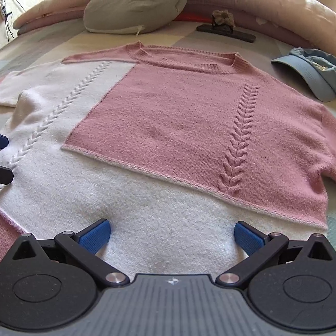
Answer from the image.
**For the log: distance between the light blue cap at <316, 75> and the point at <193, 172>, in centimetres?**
roughly 34.9 cm

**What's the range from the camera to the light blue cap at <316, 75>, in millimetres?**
roughly 267 mm

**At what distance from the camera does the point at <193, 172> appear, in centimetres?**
roughly 16.7 cm

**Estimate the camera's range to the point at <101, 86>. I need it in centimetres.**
roughly 24.9 cm

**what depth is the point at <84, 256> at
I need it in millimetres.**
roughly 66 mm

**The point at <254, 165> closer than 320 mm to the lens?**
yes

